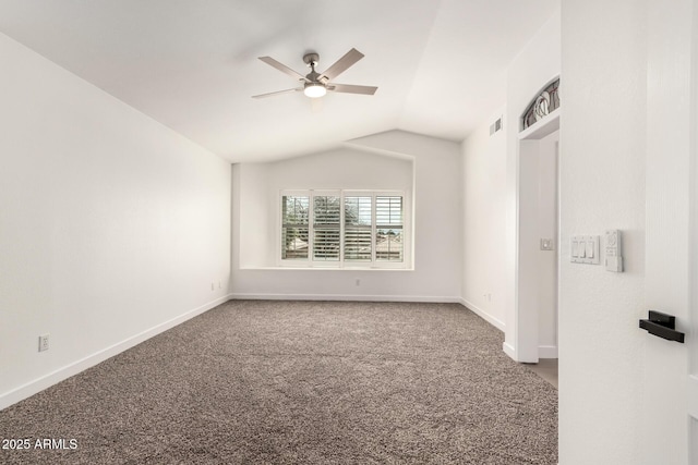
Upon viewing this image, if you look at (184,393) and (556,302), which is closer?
(184,393)

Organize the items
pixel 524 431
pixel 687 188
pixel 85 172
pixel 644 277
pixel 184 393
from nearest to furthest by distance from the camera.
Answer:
pixel 687 188, pixel 644 277, pixel 524 431, pixel 184 393, pixel 85 172

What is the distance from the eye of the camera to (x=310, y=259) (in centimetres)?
657

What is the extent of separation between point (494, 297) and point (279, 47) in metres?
3.73

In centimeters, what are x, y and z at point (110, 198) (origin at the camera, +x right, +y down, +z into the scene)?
(-218, -31, 323)

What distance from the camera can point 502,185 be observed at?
421 cm

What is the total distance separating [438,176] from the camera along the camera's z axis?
233 inches

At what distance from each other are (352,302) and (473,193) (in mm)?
2584

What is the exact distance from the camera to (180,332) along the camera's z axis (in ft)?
13.1

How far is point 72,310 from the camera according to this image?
2.79 metres

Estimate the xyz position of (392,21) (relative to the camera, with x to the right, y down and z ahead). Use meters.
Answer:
(0.34, -1.68, 2.79)

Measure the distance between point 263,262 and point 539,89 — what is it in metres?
5.11

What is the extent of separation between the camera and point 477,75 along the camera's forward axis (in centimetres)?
365

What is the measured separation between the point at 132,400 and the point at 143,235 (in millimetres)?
1906

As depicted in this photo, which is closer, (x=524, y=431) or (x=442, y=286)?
(x=524, y=431)

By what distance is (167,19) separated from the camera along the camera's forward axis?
2283 millimetres

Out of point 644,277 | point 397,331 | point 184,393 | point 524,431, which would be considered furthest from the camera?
point 397,331

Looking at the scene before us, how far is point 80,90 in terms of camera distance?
2.85 meters

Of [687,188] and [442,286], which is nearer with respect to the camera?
[687,188]

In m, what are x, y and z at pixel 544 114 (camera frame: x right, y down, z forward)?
(1.57, -0.94, 2.83)

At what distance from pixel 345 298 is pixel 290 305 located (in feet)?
3.17

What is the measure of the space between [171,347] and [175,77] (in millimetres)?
2508

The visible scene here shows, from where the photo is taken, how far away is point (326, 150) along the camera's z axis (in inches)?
254
